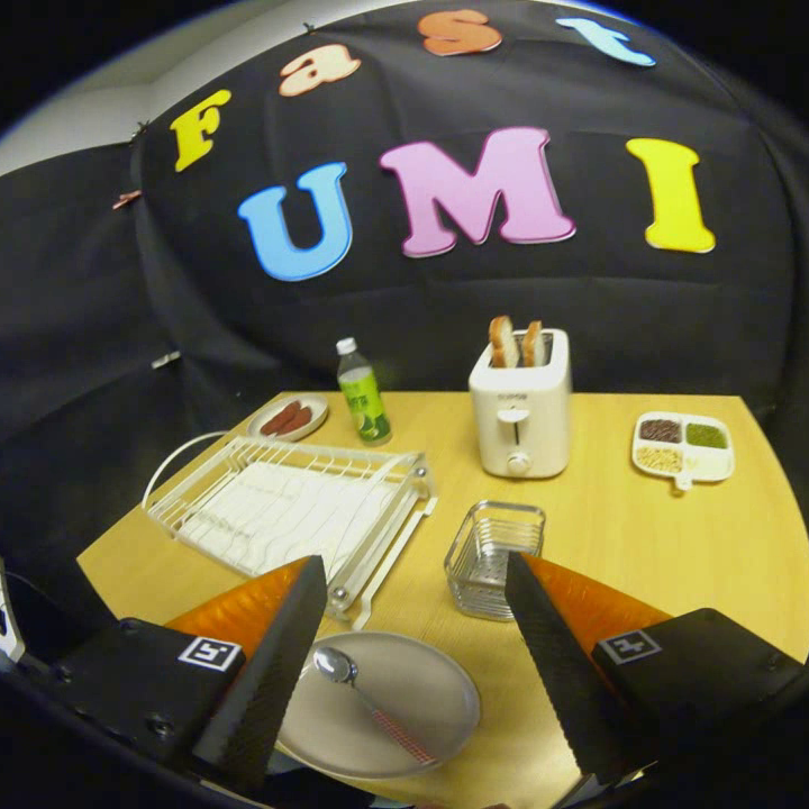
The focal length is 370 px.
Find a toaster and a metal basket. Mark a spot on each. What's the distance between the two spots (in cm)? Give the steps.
Toaster: pixel (520, 394), depth ≈ 41.3 cm
Metal basket: pixel (500, 529), depth ≈ 34.6 cm
Difference in the image plane ≈ 16.3 cm
Depth difference = 41.3 − 34.6 = 6.7 cm
Straight-line distance = √(difference in the image plane² + depth difference²) = √(16.3² + 6.7²) = 17.6 cm
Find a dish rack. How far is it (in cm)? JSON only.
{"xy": [280, 501], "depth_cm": 53.2}
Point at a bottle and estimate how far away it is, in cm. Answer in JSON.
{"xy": [355, 372], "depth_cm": 57.8}
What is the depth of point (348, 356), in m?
0.573
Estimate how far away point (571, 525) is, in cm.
38.4
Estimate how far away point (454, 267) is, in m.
0.674
